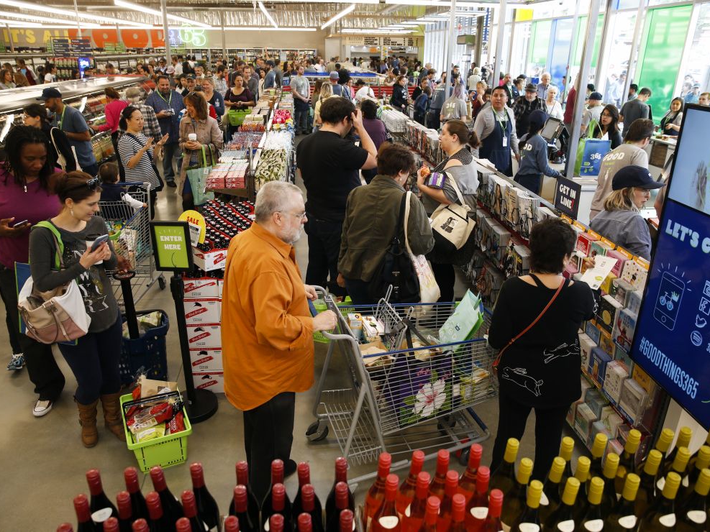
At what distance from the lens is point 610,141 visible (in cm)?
890

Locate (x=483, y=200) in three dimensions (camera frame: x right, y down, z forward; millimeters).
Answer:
(1225, -626, 5082)

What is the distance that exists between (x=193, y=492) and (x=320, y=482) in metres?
1.79

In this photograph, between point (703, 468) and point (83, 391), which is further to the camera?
point (83, 391)

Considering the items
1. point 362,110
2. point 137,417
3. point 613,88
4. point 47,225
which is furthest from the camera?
point 613,88

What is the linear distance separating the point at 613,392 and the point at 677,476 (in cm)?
187

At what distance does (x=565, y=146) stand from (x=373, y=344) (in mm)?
8659

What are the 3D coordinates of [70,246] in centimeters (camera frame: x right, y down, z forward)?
(-157, -11, 298)

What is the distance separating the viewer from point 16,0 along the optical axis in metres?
14.5

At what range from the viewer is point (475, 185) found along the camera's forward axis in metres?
4.56

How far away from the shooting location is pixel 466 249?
431 cm

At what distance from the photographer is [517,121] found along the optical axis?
11611 mm

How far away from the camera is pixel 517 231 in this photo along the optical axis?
14.2 feet

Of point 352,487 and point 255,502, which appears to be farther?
point 352,487

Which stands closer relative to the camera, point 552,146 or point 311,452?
point 311,452

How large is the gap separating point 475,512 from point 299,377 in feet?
4.37

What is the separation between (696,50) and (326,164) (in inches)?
495

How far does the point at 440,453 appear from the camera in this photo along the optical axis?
150cm

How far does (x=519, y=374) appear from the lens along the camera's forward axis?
258 centimetres

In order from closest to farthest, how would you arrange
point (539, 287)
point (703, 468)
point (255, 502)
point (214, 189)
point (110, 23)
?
point (703, 468) < point (255, 502) < point (539, 287) < point (214, 189) < point (110, 23)

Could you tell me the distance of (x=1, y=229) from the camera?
3285mm

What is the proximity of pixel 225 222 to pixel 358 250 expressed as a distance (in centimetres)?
112

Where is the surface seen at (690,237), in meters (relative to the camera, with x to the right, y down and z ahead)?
(1.27, -0.11, 2.01)
